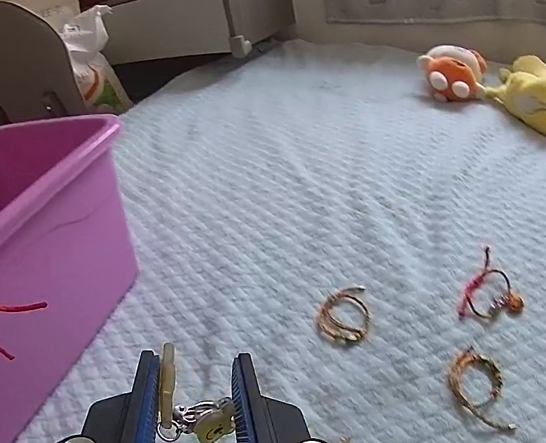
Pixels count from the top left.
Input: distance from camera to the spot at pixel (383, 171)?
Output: 0.611 m
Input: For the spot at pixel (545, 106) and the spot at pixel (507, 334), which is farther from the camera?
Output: the spot at pixel (545, 106)
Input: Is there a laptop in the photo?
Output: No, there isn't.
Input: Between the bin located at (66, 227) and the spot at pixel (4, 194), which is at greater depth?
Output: the spot at pixel (4, 194)
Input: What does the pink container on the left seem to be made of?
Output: It seems to be made of plastic.
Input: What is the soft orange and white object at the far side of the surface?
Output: A stuffed toy.
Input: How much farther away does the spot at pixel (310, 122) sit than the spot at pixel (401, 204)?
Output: 0.238 m
